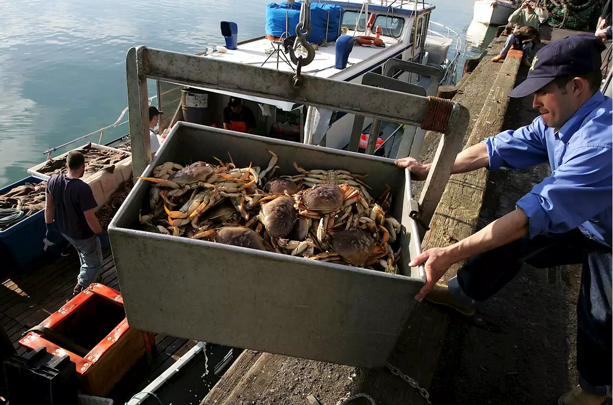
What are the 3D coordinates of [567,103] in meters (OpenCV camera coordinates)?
(1.40, -0.53, 2.03)

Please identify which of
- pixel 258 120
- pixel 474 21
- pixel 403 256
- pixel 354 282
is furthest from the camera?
pixel 474 21

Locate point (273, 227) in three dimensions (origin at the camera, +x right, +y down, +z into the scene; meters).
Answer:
(-0.19, 0.14, 2.13)

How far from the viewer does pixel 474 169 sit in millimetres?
2752

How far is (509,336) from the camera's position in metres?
2.88

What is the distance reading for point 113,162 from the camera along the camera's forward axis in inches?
265

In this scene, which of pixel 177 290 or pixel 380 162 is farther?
pixel 380 162

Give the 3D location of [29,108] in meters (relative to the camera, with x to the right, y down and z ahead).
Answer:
(-10.20, -3.47, 13.93)

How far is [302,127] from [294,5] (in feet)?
12.6

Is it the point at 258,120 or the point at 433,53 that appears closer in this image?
the point at 258,120

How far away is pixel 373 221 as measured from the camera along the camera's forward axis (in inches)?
89.4

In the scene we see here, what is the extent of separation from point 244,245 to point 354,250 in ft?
1.90

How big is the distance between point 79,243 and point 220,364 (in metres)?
2.30

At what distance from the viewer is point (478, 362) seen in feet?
8.77

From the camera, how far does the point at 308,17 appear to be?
2385 millimetres

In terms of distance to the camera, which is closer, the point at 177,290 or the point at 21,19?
the point at 177,290

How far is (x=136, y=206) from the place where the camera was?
202cm

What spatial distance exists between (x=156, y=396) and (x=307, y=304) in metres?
2.74

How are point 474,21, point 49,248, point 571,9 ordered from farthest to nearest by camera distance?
point 474,21, point 571,9, point 49,248

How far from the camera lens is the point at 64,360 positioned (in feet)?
10.8

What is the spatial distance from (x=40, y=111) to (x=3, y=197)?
34.1ft

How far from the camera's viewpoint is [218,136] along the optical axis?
8.68 feet

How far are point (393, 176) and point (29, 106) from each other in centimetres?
1608
